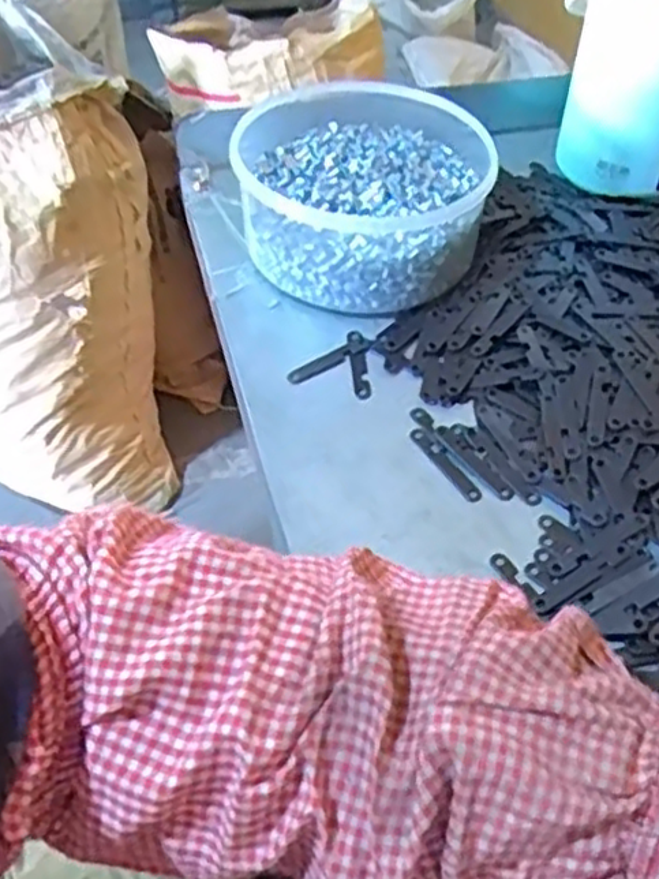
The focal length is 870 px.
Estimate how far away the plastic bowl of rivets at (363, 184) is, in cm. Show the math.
Edges: (230, 164), (499, 164)
Real size ≈ 16.3 cm
Size in pixels = 499 − 230 = 269 px
Distance = focal length × real size ÷ size in pixels = 870 × 16.3 ÷ 269 = 52.7 cm
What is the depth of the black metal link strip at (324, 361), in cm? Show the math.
Edges: (288, 382), (371, 341)
Real size ≈ 5.0 cm
Size in pixels = √((371 − 288)² + (382 − 341)²) = 93 px
Distance = focal length × real size ÷ size in pixels = 870 × 5.0 ÷ 93 = 46.8 cm
